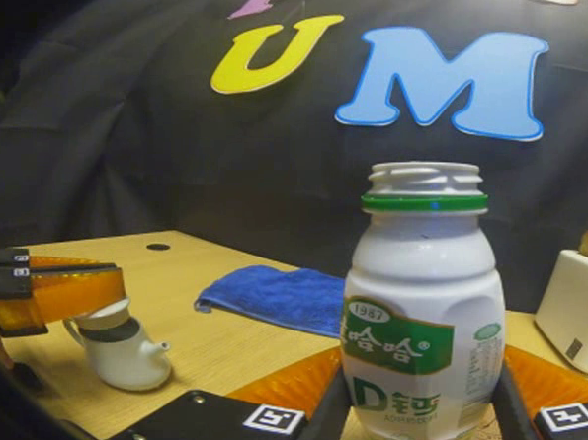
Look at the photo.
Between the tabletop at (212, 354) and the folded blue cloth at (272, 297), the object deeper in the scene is the folded blue cloth.
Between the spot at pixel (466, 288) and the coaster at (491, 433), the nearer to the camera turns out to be the spot at pixel (466, 288).
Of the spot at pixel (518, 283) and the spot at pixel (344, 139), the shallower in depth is the spot at pixel (518, 283).
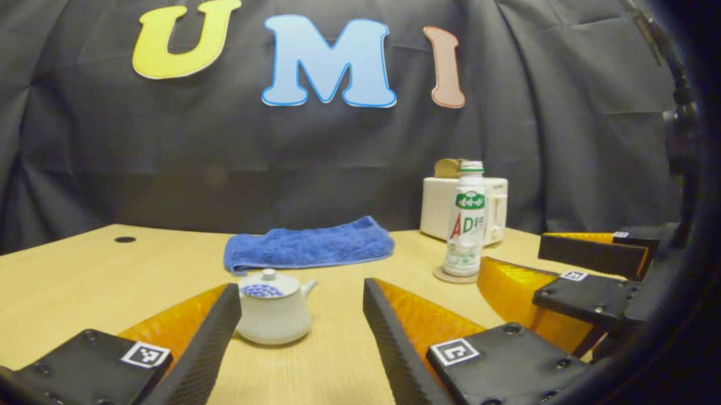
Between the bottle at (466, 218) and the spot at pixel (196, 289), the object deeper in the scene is the bottle at (466, 218).
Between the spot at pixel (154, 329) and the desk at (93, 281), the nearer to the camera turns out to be the spot at pixel (154, 329).
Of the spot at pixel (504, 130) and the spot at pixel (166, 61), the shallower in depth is the spot at pixel (166, 61).
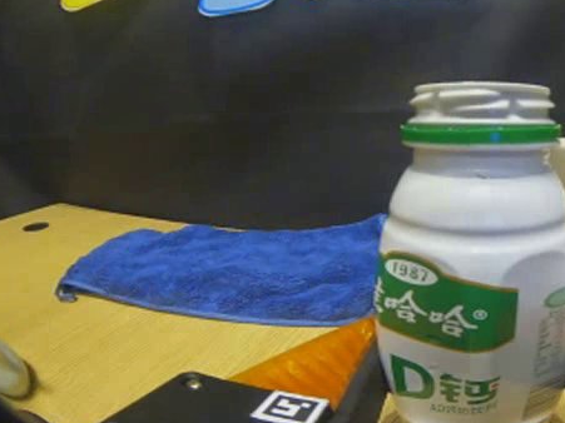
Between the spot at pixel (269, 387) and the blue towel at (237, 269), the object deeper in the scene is the blue towel at (237, 269).
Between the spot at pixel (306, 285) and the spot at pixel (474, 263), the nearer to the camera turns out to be the spot at pixel (474, 263).
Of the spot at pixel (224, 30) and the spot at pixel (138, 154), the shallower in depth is the spot at pixel (224, 30).
